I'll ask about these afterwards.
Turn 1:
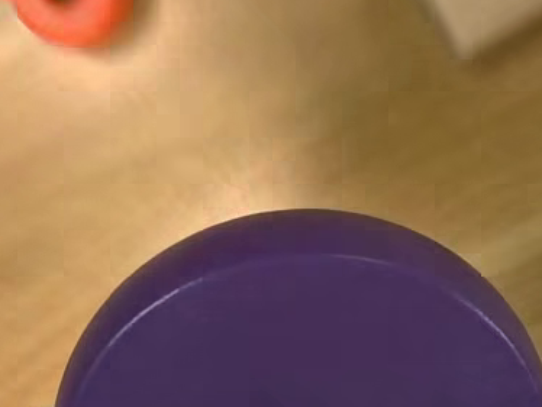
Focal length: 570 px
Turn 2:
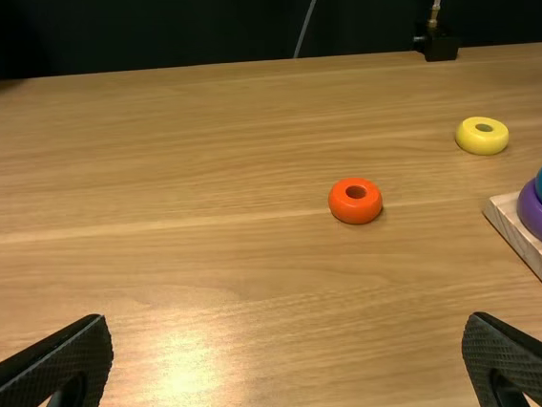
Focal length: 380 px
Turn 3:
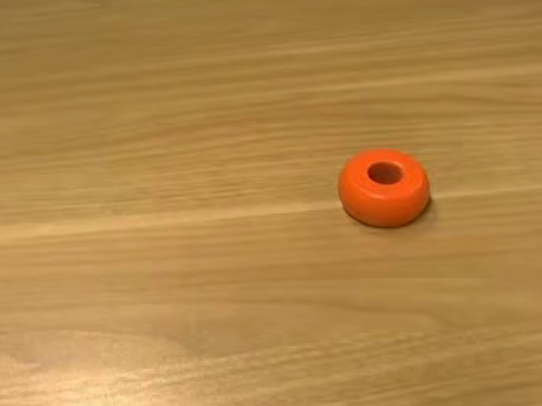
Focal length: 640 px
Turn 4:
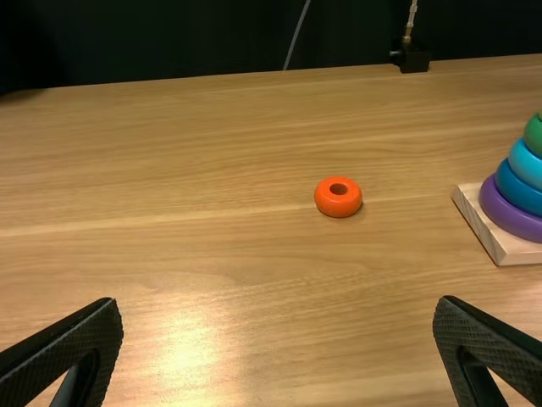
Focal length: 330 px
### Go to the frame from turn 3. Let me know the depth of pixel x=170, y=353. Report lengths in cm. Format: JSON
{"result_cm": 25.4}

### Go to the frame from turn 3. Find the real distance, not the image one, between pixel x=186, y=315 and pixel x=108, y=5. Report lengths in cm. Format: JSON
{"result_cm": 32.1}

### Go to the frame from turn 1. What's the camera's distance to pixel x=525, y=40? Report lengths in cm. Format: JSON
{"result_cm": 19.3}

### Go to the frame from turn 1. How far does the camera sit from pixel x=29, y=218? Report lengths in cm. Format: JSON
{"result_cm": 23.4}

